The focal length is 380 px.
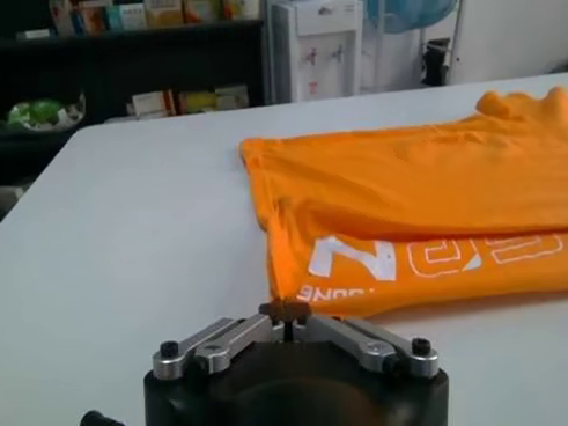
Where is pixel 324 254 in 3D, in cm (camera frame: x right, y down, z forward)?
(3.0, 3.1, 28.8)

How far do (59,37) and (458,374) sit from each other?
68.98 inches

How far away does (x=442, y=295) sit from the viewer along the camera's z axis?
25.0 cm

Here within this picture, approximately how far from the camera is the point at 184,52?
171.6 centimetres

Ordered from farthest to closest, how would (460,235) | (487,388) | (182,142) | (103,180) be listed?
(182,142) → (103,180) → (460,235) → (487,388)

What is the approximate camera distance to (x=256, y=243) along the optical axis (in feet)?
1.037

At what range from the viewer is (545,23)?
206.3cm

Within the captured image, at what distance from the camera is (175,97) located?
180.6 centimetres

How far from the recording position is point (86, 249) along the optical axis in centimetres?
32.0

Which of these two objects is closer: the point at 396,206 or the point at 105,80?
the point at 396,206

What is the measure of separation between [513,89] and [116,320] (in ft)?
2.243

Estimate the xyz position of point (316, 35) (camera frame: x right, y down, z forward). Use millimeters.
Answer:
(124, -683, 1472)

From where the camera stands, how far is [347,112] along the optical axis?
1.909 ft

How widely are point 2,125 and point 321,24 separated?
4.517 ft

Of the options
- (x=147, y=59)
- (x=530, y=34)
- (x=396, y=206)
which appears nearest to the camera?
(x=396, y=206)

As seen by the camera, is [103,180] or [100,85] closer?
[103,180]

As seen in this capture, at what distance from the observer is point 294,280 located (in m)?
0.263

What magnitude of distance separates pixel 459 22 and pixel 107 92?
5.161 ft

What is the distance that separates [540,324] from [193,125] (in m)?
0.493

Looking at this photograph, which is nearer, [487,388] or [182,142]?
[487,388]

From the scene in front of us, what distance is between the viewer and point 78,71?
5.477 ft

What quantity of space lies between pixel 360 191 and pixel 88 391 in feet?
0.909

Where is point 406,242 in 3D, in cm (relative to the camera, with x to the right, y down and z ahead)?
(9.6, 2.3, 30.2)
